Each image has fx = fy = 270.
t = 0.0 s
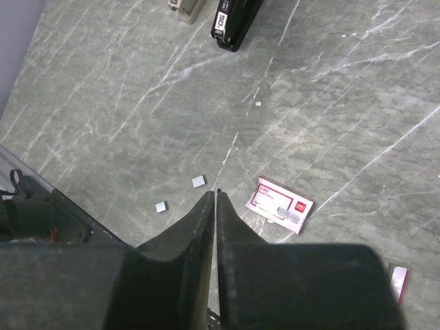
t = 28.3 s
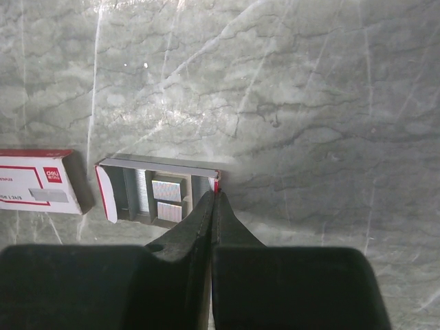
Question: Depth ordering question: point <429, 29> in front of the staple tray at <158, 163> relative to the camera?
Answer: Yes

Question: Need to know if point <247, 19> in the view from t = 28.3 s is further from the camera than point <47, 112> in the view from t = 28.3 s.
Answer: No

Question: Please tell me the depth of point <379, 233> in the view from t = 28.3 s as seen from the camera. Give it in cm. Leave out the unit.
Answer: 14.3

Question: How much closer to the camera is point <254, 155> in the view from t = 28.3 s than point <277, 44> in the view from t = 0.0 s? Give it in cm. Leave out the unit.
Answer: 19.8

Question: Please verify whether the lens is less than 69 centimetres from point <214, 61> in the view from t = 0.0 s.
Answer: Yes

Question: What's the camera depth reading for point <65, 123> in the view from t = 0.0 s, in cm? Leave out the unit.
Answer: 47.5

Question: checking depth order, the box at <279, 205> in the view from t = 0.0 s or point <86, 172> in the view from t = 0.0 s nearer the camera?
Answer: box at <279, 205> in the view from t = 0.0 s

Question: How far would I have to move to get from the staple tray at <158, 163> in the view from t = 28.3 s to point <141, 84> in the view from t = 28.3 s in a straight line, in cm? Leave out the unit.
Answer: 4.3

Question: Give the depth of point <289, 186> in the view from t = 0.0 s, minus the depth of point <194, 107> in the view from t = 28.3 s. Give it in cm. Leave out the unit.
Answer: 17.8

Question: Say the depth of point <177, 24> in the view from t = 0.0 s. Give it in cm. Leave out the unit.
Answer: 40.1

